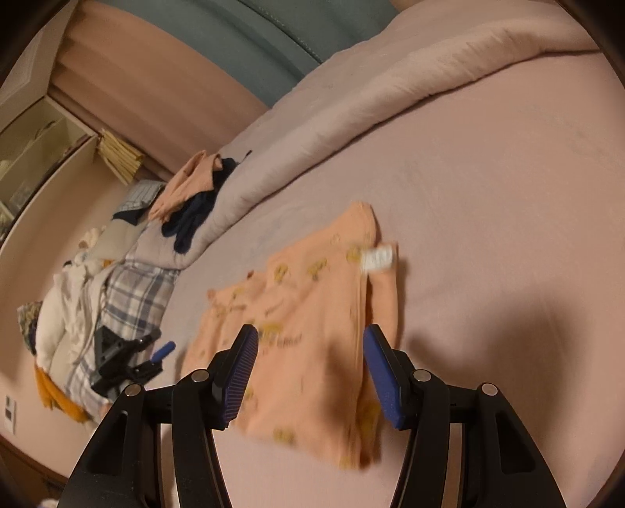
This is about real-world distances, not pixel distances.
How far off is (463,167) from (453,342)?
0.176 meters

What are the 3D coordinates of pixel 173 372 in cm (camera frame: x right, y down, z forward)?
(-32.7, 24.3, 46.4)

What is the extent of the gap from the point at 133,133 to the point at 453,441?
1842mm

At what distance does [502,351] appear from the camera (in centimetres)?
11.1

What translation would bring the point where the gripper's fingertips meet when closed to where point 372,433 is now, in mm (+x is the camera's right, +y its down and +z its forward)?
(42, 79, 9)

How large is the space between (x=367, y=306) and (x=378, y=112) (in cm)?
33.2

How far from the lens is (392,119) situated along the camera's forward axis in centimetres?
33.9

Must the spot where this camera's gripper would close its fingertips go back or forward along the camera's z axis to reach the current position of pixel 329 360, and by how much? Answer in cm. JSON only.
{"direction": "forward", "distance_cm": 5.0}

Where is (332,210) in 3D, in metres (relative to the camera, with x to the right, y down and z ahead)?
(0.028, -0.081, 0.328)

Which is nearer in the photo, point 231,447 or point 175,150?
point 231,447

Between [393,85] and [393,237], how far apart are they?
0.281m

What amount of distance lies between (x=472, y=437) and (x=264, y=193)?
563 millimetres

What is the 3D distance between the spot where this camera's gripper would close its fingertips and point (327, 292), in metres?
0.097

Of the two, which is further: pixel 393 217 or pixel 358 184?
pixel 358 184

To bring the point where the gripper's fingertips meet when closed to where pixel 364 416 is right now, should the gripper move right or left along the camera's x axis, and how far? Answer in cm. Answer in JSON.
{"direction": "right", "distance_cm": 3.7}

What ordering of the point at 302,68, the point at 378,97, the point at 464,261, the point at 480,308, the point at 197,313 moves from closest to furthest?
the point at 480,308, the point at 464,261, the point at 378,97, the point at 197,313, the point at 302,68

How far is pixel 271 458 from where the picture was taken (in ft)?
0.588

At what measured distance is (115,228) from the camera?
3.365 feet

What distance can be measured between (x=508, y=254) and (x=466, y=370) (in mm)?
89

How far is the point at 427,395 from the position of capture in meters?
0.064

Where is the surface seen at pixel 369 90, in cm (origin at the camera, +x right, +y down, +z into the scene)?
(9.7, -30.0, 31.7)

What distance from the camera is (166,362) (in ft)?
1.737

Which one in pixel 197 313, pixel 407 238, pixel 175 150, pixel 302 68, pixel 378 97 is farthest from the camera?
pixel 175 150

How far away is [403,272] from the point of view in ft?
0.652

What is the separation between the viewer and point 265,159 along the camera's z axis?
49.2 centimetres

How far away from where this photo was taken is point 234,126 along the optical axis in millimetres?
1147

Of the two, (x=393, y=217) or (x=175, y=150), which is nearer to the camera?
(x=393, y=217)
